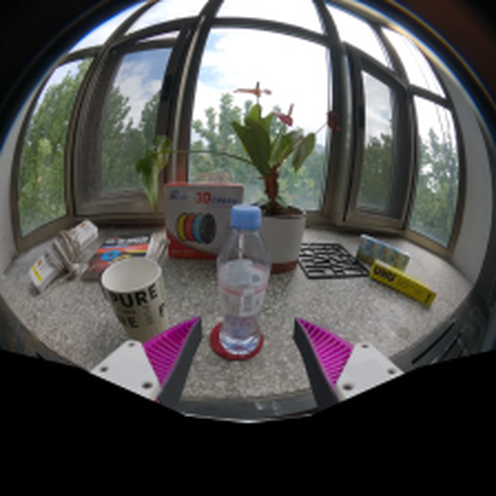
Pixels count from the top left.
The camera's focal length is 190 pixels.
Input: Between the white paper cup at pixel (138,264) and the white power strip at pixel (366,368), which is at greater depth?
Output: the white paper cup
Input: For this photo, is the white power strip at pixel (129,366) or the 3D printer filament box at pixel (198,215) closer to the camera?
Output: the white power strip
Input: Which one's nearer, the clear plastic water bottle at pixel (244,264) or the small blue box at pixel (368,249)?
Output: the clear plastic water bottle
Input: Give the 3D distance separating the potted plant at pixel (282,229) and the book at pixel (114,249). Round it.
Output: 0.51 m
